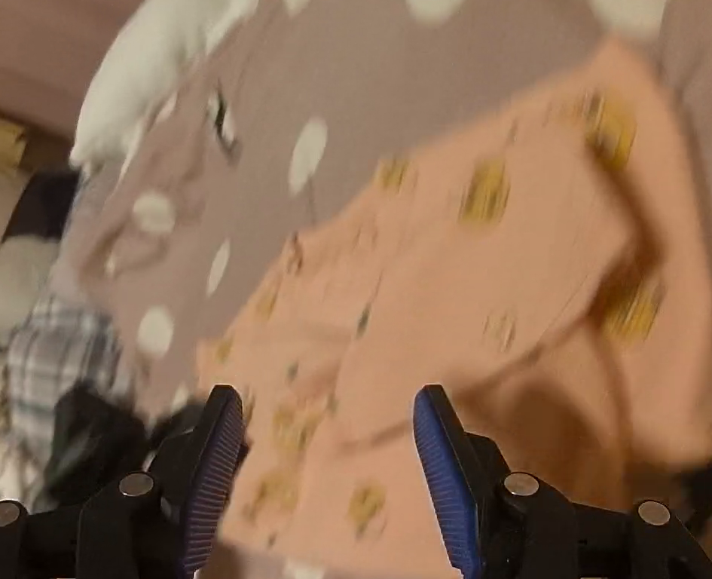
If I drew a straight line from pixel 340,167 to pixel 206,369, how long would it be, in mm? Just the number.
221
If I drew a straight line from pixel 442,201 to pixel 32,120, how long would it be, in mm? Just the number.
1832
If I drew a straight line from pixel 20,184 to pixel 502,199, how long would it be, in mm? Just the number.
1973
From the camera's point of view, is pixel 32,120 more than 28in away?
yes
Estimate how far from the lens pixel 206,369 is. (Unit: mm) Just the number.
412
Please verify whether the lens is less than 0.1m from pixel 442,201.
no
